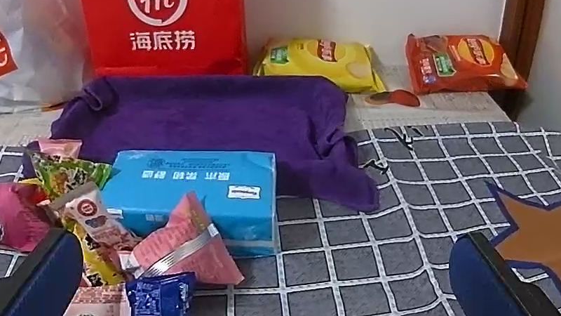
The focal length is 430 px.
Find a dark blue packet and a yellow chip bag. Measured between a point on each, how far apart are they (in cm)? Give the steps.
Dark blue packet: at (160, 310), depth ≈ 27.3 cm
Yellow chip bag: at (318, 62), depth ≈ 62.4 cm
Difference across the image ≈ 25.6 cm
Depth difference = 62.4 − 27.3 = 35.1 cm
Straight-line distance = √(difference across the image² + depth difference²) = √(25.6² + 35.1²) = 43.4 cm
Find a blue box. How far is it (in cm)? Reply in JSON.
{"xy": [193, 175], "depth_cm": 36.9}
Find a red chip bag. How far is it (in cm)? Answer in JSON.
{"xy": [462, 62], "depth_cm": 62.9}
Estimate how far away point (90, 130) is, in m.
0.53
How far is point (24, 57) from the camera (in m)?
0.55
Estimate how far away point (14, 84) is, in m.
0.57
